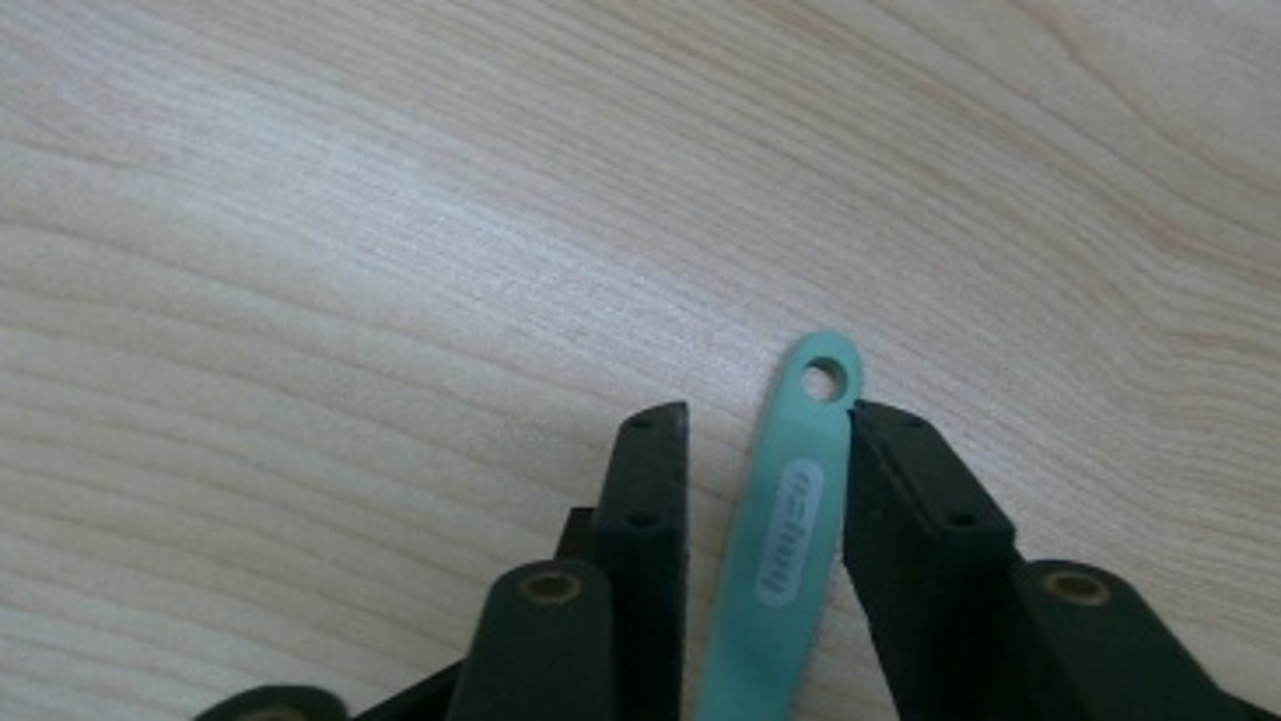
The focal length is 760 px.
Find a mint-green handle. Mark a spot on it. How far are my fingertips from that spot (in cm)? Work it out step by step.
Where the fingertips would meet: pixel (765, 474), depth: about 11.2 cm
Mint-green handle: pixel (785, 523), depth: about 11.6 cm
Ahead = object depth - fingertip depth = 11.6 - 11.2 = 0.4 cm
Right of the fingertips: about 0.3 cm
Down from the fingertips: about 0.8 cm
Total distance = sqrt(ahead^2 + right^2 + down^2) = sqrt(0.4^2 + 0.3^2 + 0.8^2) = 0.9 cm
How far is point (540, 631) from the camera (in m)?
0.065
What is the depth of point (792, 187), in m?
0.136
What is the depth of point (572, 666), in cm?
6.0
